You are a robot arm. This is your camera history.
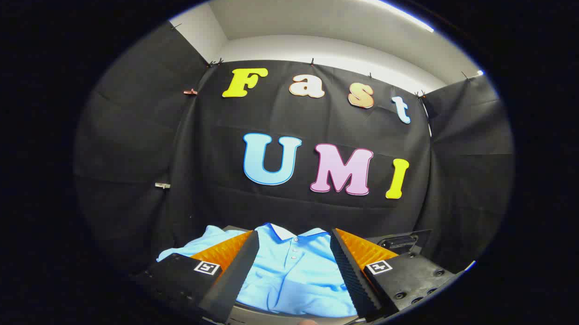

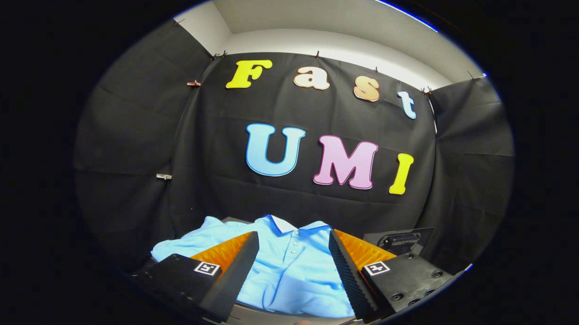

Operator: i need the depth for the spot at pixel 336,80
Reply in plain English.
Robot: It's roughly 0.875 m from the lens.
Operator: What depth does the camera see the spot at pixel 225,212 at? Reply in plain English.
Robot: I'd estimate 0.823 m.
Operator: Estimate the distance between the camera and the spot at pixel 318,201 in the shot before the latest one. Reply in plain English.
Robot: 0.833 m.
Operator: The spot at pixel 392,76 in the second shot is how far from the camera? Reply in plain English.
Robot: Looks like 0.895 m.
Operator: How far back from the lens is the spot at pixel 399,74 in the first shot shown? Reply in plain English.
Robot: Looks like 1.000 m.
